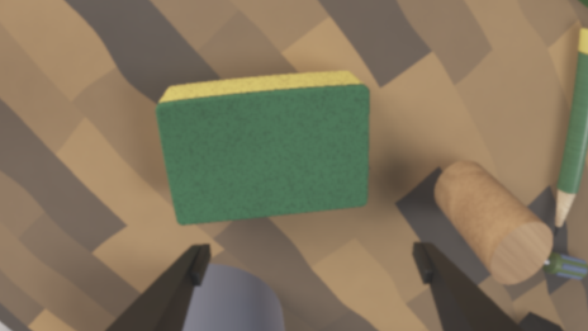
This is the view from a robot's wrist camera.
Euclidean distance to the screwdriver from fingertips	24.3 centimeters
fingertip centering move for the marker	Right 16.3 centimeters; up 1.7 centimeters
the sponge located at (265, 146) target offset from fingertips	Left 2.0 centimeters; up 1.0 centimeters; forward 6.8 centimeters
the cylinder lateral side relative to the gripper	Right
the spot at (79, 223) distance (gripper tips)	16.6 centimeters
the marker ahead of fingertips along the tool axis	11.6 centimeters
